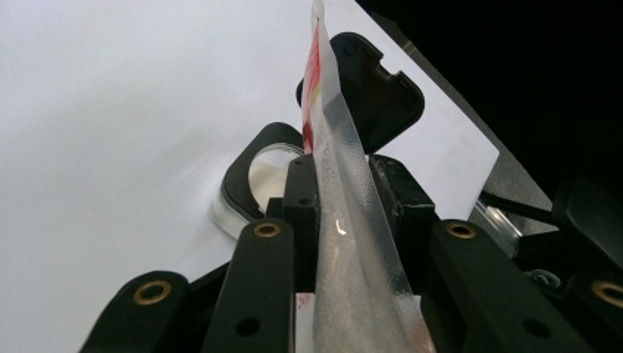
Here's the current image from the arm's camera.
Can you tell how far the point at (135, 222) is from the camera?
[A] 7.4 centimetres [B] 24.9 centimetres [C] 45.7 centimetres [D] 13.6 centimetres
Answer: B
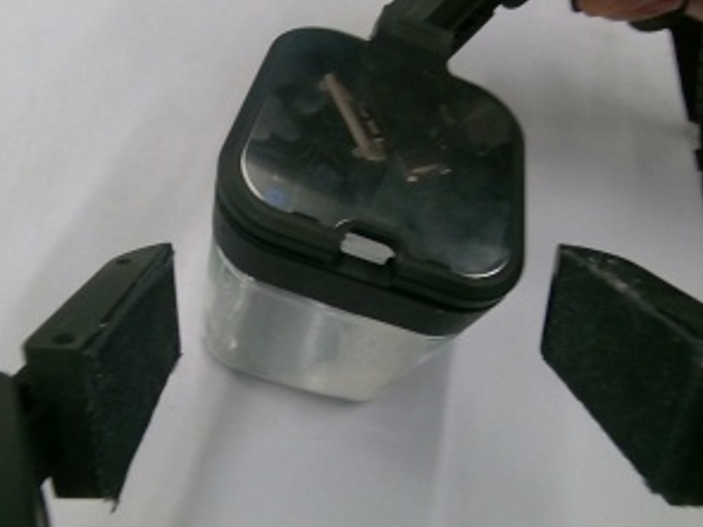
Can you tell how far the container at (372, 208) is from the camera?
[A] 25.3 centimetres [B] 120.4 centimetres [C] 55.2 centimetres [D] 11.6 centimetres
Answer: D
